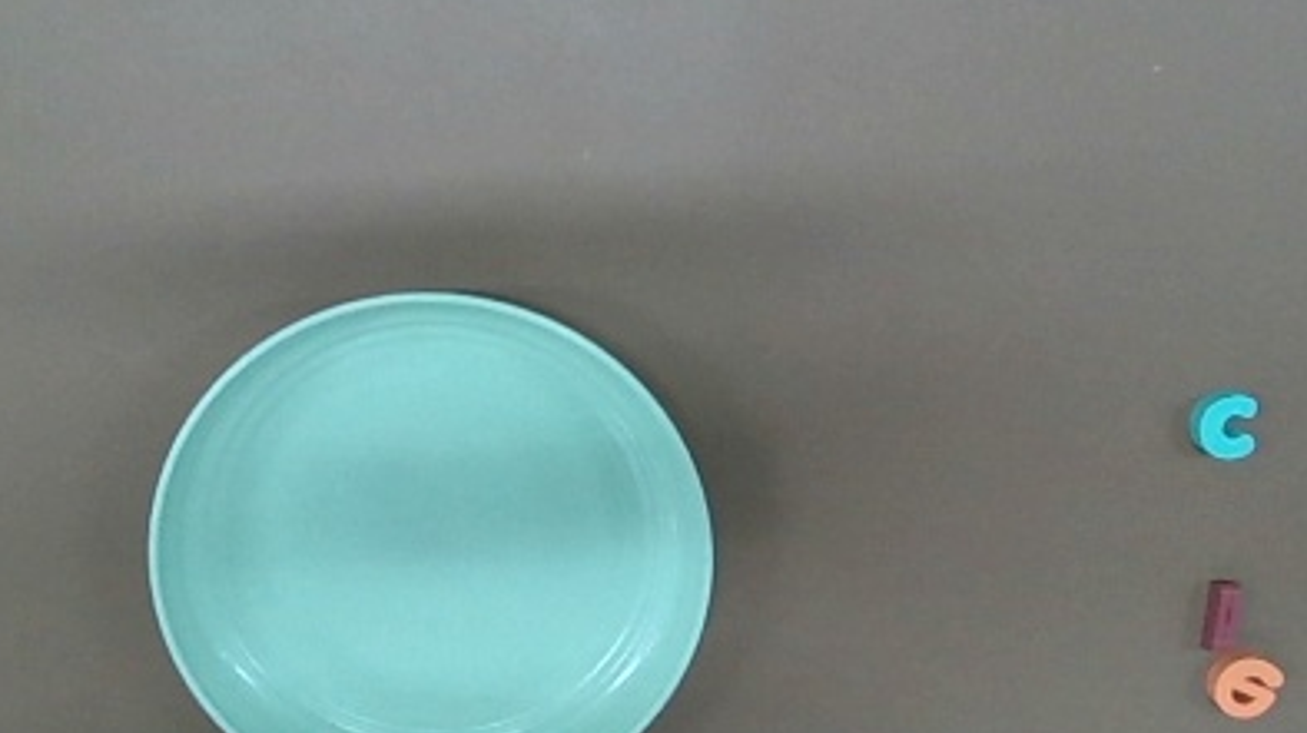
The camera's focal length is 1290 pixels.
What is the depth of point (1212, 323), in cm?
46.6
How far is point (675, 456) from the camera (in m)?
0.45
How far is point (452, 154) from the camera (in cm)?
44.7
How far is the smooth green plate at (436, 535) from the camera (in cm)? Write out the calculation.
Real size ≈ 19.6 cm
Opposite edges: (150, 553), (711, 553)
Size in the image = 711 − 150 = 561 px
Depth = focal length × real size / size in the image = 1290 × 19.6 / 561 = 45.1 cm
